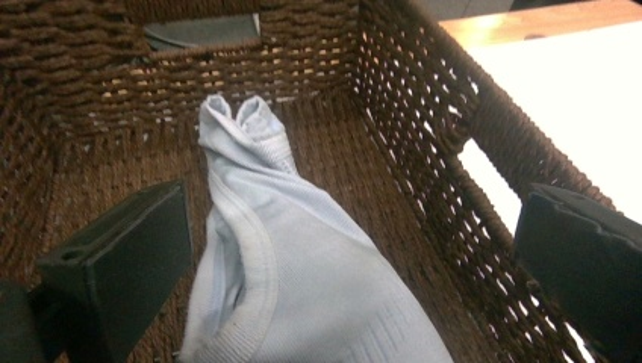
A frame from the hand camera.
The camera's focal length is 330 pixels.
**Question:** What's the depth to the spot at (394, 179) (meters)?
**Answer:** Roughly 0.267 m.

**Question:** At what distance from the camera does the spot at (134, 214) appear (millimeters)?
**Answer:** I'd estimate 69 mm.

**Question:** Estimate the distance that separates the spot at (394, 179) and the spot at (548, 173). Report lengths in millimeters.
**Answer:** Estimated: 138 mm.

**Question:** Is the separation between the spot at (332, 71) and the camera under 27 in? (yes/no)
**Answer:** Yes

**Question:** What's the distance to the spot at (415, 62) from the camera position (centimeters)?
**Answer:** 20.9 cm.

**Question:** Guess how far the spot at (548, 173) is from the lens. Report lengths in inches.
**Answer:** Close to 5.2 in.

